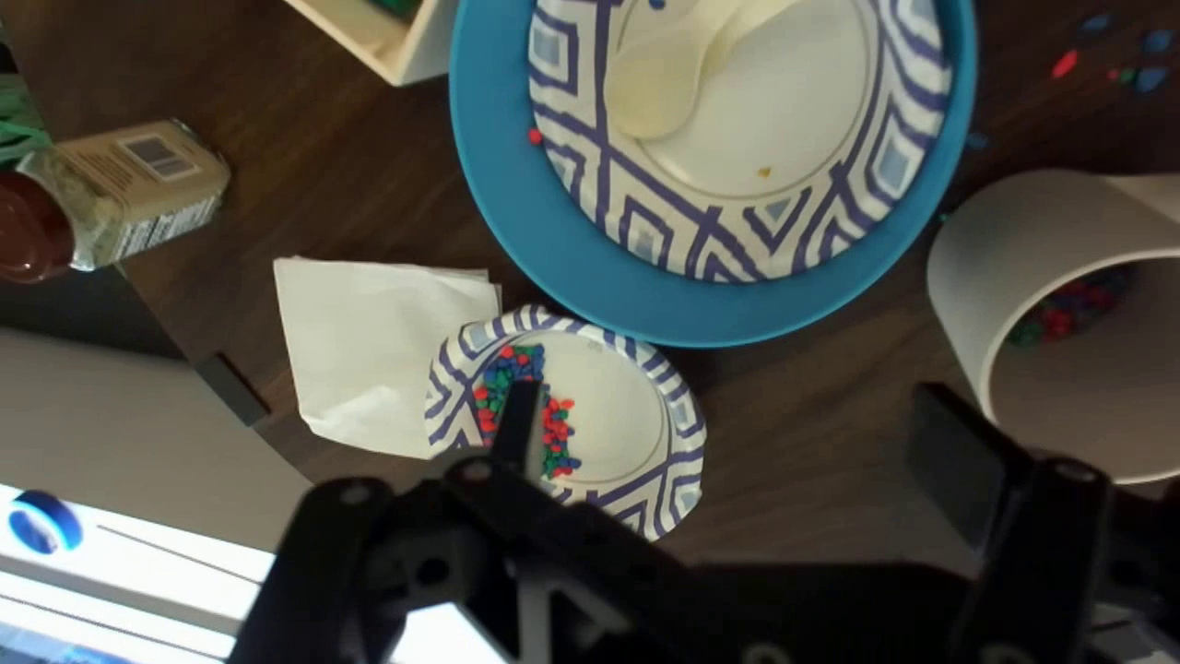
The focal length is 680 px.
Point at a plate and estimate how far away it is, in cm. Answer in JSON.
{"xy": [739, 199], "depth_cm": 26.1}
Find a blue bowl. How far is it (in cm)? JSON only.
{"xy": [669, 310], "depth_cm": 27.1}
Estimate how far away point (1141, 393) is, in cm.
24.1
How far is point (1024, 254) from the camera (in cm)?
21.3
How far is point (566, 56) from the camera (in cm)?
26.3
